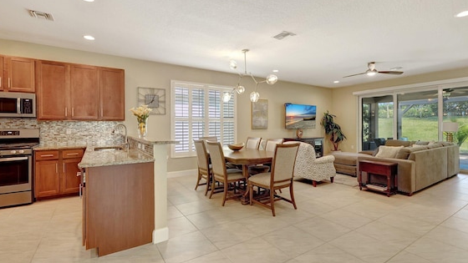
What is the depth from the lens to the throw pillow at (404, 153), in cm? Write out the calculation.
Edge pixels: (396, 158), (409, 147)
True span across the view ~ 33.3 cm
Span in the image = sqrt((409 - 396)**2 + (158 - 147)**2) = 17 px
Focal length ~ 230 px
Depth = focal length * true span / span in the image = 230 * 33.3 / 17 = 450.5 cm
